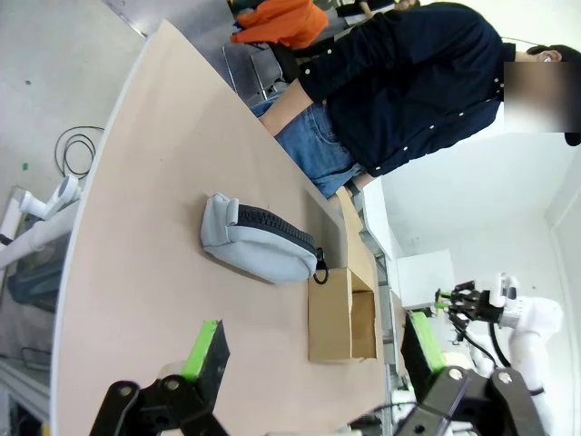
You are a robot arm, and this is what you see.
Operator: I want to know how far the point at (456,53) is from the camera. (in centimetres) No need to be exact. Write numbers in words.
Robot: fifty-nine centimetres
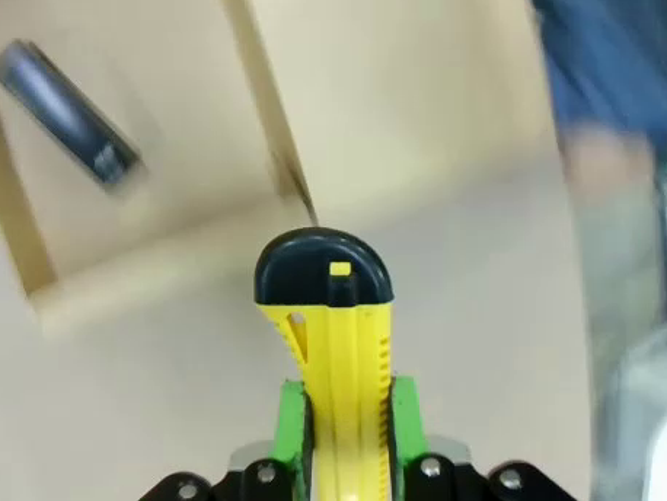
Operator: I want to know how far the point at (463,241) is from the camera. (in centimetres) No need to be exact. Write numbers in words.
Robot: forty-four centimetres
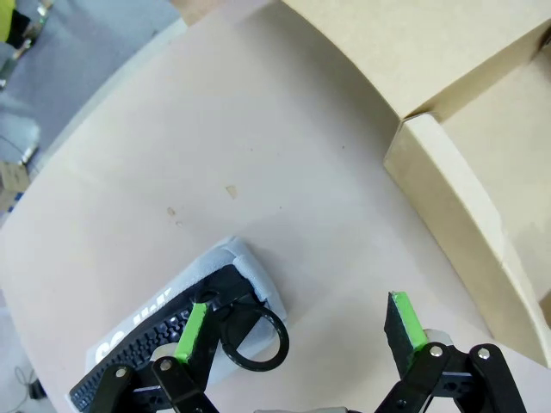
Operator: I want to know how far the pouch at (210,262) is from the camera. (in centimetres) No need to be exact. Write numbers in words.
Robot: nineteen centimetres
